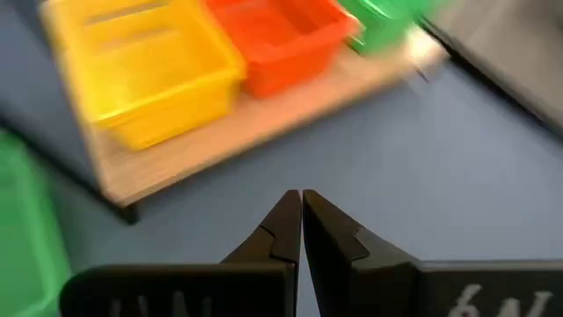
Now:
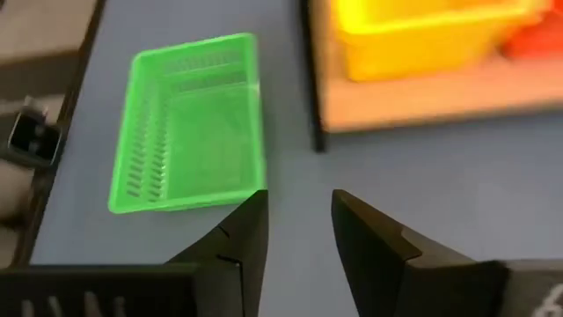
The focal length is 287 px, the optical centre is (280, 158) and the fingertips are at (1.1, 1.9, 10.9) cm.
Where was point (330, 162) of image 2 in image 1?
[145, 230]
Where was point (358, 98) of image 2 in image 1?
[144, 163]
